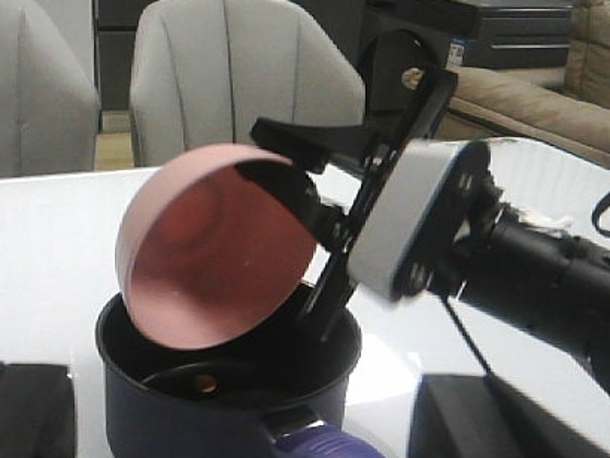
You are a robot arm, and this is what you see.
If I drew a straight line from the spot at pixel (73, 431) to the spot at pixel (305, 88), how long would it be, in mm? 1372 millimeters
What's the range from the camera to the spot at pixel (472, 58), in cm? 204.5 centimeters
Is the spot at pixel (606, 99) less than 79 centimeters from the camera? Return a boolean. False
